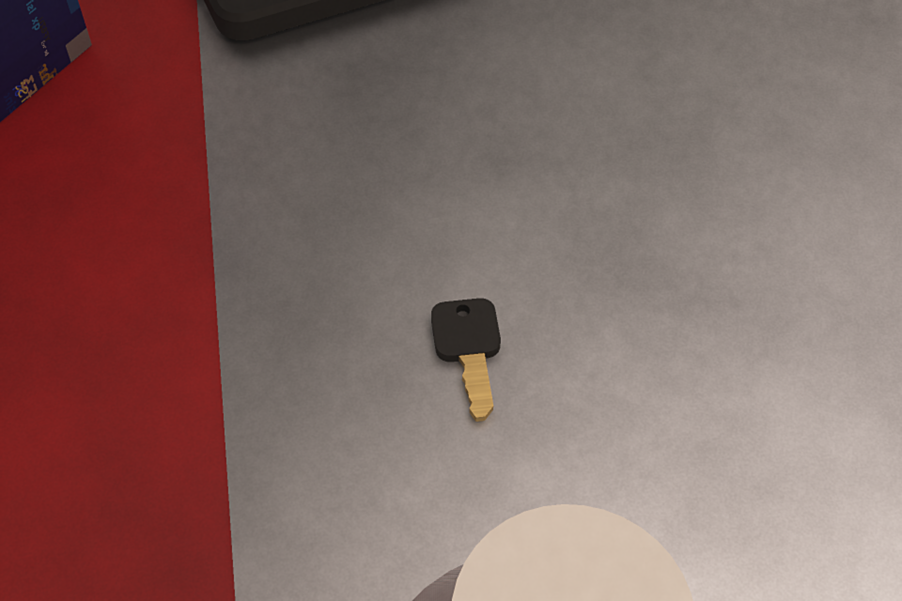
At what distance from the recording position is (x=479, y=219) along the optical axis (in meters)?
0.370

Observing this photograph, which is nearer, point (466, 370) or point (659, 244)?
point (466, 370)

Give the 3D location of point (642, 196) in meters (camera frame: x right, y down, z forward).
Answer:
(0.058, -0.032, 0.376)

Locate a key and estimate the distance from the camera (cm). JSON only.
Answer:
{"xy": [469, 346], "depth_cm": 34.0}

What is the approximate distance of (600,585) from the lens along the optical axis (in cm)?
15.2

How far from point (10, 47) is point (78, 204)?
0.054 metres

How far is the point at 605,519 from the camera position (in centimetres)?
15.7

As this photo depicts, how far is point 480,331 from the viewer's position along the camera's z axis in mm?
343

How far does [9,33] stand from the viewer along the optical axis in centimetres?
37.6

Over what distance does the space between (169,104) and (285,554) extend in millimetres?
163

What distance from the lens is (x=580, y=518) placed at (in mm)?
157

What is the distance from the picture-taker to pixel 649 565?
0.504 feet

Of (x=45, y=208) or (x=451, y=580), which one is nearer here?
(x=451, y=580)

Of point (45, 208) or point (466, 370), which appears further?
point (45, 208)

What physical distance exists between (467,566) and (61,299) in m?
0.232

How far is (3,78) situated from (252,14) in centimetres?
8.1

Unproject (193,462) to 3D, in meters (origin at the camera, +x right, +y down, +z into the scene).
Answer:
(-0.068, 0.043, 0.323)

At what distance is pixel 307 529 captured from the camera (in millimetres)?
312
